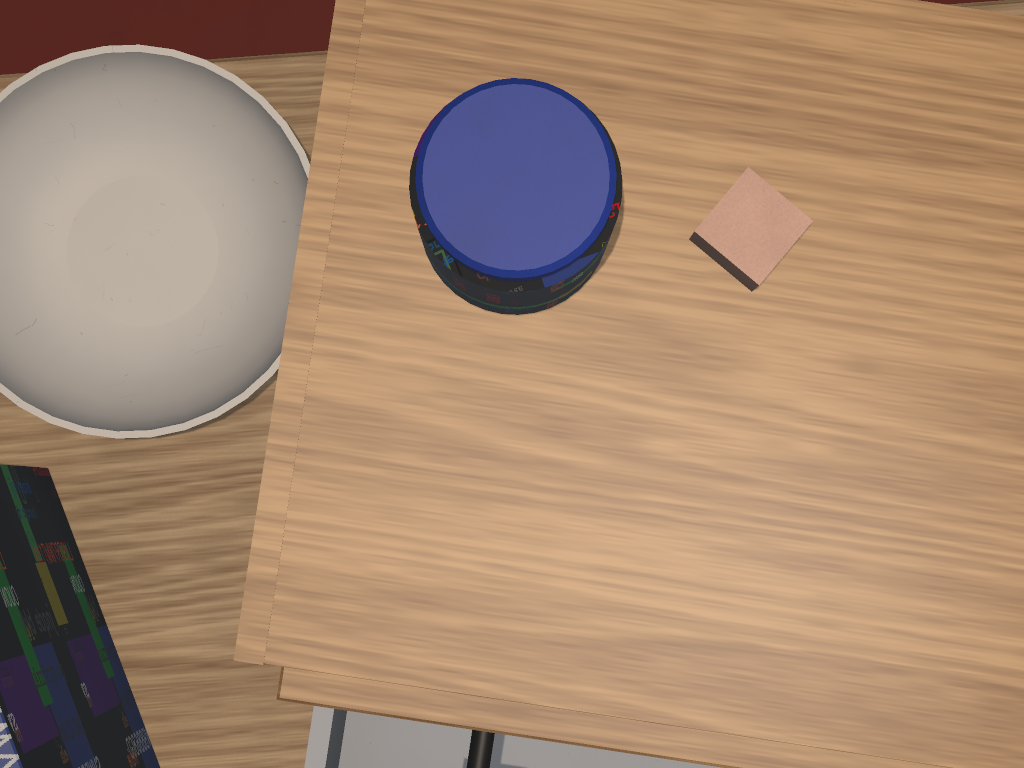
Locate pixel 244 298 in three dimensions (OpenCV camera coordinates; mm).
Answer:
(-116, -37, 1192)

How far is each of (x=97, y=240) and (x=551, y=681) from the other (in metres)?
0.40

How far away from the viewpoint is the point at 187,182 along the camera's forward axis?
47.13 inches

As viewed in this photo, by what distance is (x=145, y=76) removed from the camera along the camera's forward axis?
1175 millimetres

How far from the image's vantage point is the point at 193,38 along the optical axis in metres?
2.07

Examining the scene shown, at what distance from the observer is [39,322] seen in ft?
3.90

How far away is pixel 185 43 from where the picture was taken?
206.7cm

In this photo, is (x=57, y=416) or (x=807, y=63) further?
(x=57, y=416)

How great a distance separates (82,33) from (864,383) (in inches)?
50.65

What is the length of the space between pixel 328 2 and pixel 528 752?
1.01 metres

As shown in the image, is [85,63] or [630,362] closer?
[630,362]

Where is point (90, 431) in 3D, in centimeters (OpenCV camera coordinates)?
(-17.6, 2.0, 114.7)

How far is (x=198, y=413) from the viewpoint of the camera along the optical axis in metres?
1.16

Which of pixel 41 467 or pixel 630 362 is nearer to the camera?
pixel 630 362

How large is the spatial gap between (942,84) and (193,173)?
414 millimetres

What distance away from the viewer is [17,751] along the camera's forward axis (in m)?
0.91

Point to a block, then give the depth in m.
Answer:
(750, 229), 0.861 m

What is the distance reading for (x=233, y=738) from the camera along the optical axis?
1191 mm
